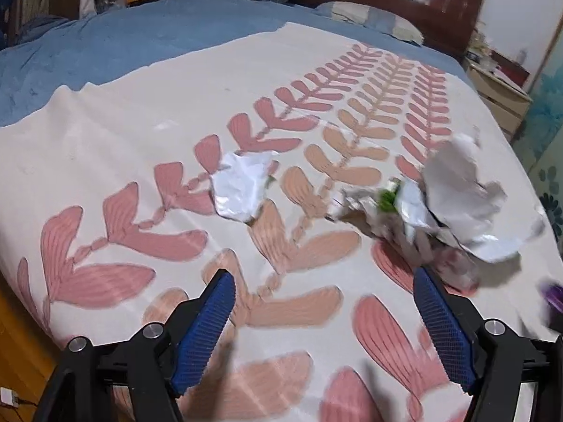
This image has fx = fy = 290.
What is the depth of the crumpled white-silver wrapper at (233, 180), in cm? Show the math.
Real span ≈ 5.9 cm
Endpoints: (210, 175), (267, 189)
Span in the image = √((267 - 210)² + (189 - 175)²) = 59 px
Depth = focal length × real span / span in the image = 290 × 5.9 / 59 = 29.0 cm
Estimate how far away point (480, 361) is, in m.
0.063
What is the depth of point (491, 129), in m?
0.629
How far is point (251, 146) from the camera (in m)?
0.337
